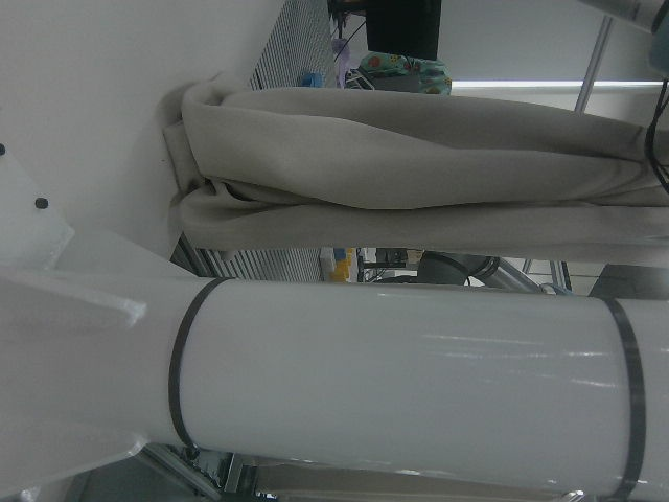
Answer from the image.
<question>how about pixel (349, 425), is it farther than 10 centimetres from the camera
[A] Yes
[B] No</question>
<answer>A</answer>
<question>Which object has the greater depth, pixel (298, 32) or pixel (566, 377)?
[A] pixel (298, 32)
[B] pixel (566, 377)</question>
<answer>A</answer>
<question>Work out whether pixel (320, 51) or pixel (457, 403) is the more distant one.
[A] pixel (457, 403)
[B] pixel (320, 51)</question>
<answer>B</answer>
<question>Do you think pixel (605, 143) or pixel (125, 130) is closer to the camera?
[A] pixel (125, 130)
[B] pixel (605, 143)</question>
<answer>A</answer>
<question>Distance between pixel (349, 425) and pixel (125, 130) please
[A] 44.7 centimetres
[B] 90.5 centimetres</question>
<answer>A</answer>
